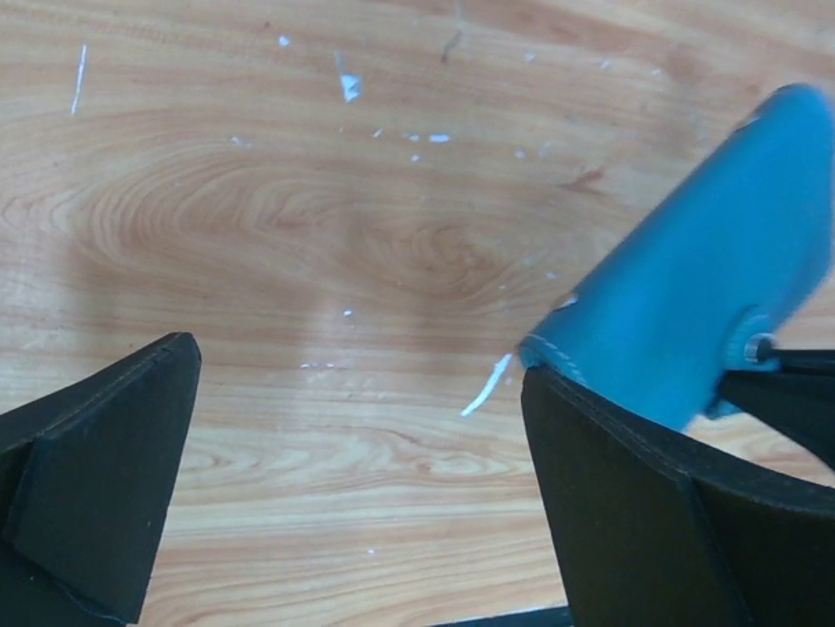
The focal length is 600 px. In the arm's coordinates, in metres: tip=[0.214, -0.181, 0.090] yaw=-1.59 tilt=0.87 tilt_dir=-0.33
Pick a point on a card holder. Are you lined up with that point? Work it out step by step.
Card holder: pixel (710, 290)
Spot straight below the gripper: (279, 337)
Gap right in the image ≈ 0.094 m
Gap up in the image ≈ 0.024 m
Image right, in the arm's axes = (cos(yaw), sin(yaw)) = (cos(-1.59), sin(-1.59)) = (-0.019, -1.000)
Image up, in the arm's axes = (-sin(yaw), cos(yaw)) = (1.000, -0.019)
Move = gap right × image right + gap up × image up = 0.094 × (-0.019, -1.000) + 0.024 × (1.000, -0.019) = (0.022, -0.094) m
New position = tip + move = (0.214, -0.181) + (0.022, -0.094) = (0.236, -0.275) m
Distance to move = √(0.022² + (-0.094)²) = 0.097 m
Lined up (within 0.02 m)? 0.097 ≥ 0.02, so no
